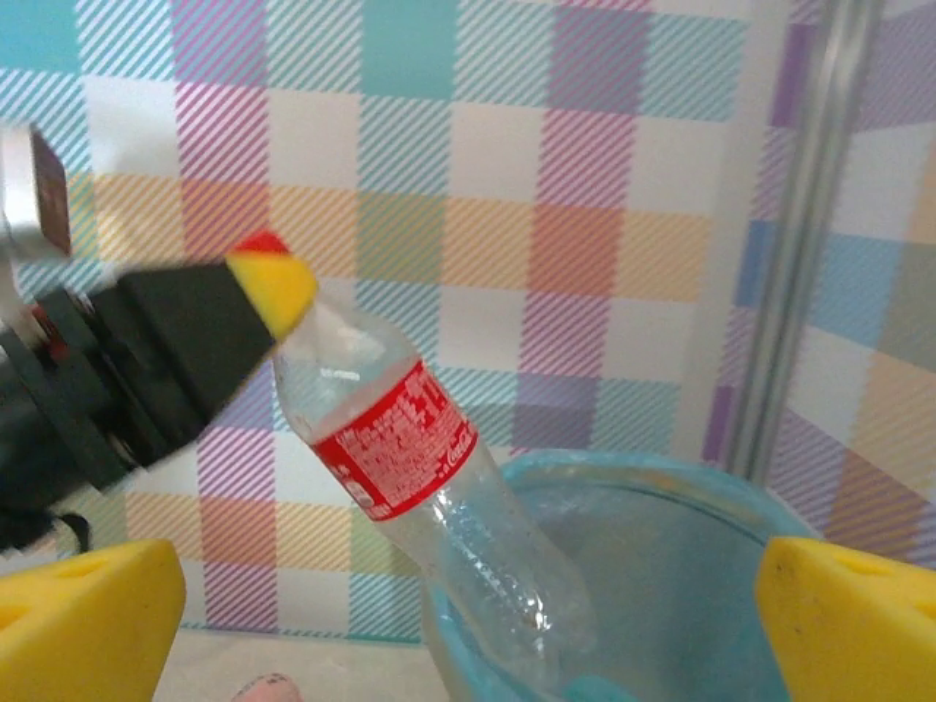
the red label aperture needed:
56 millimeters.
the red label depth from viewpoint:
231 millimeters.
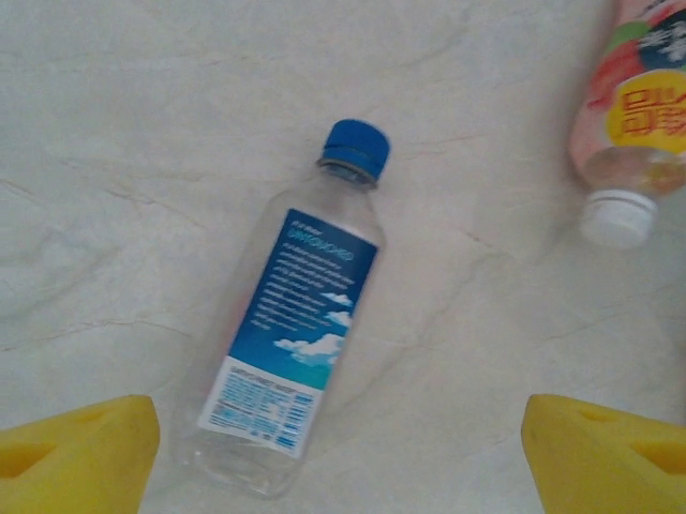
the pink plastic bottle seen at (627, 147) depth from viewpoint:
207 millimeters.
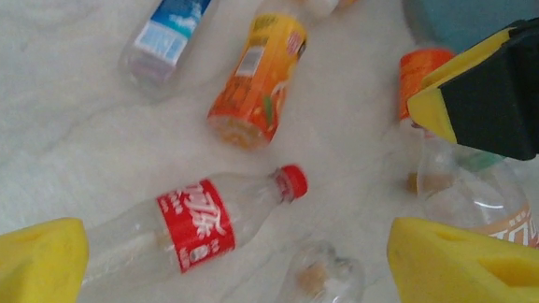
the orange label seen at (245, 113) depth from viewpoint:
309 millimeters.
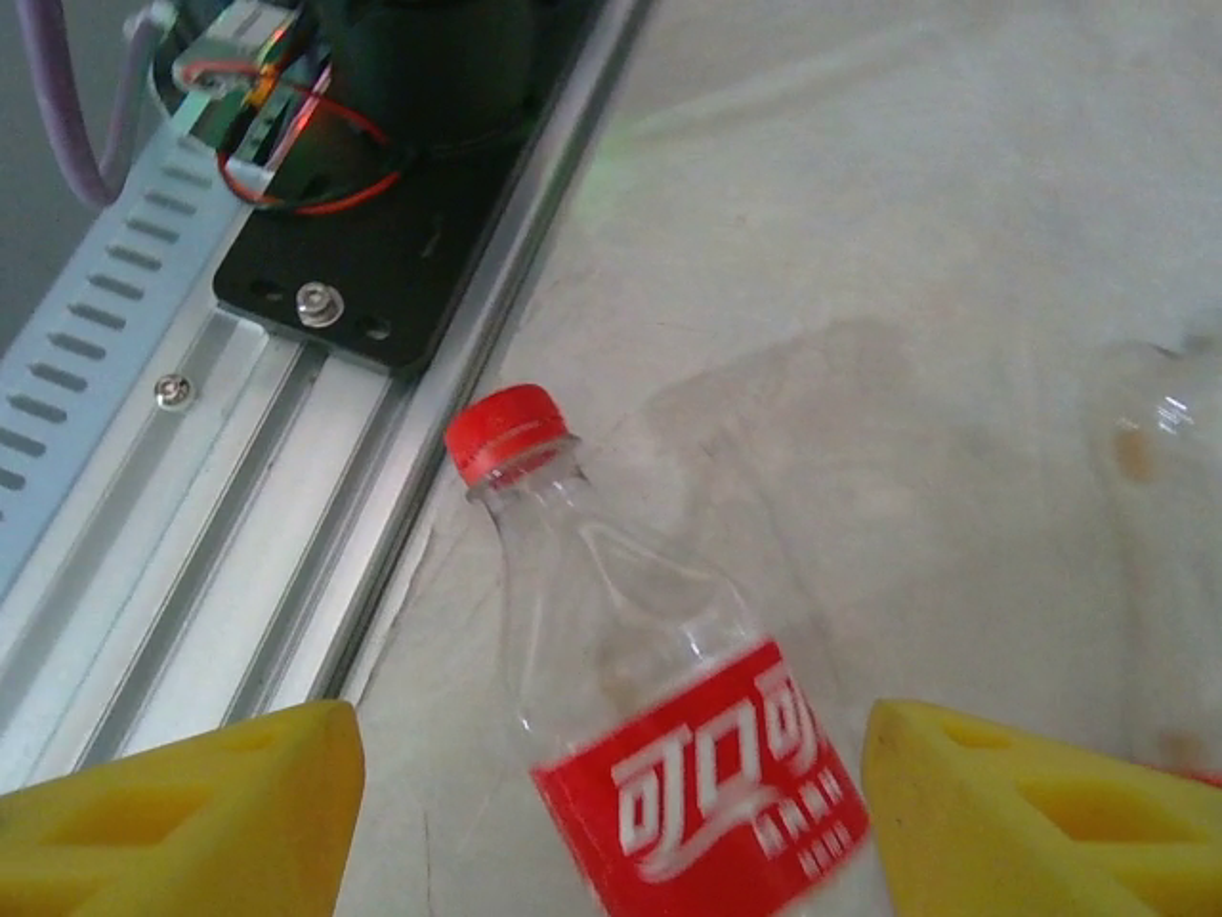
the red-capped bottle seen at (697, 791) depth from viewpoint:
148 millimeters.
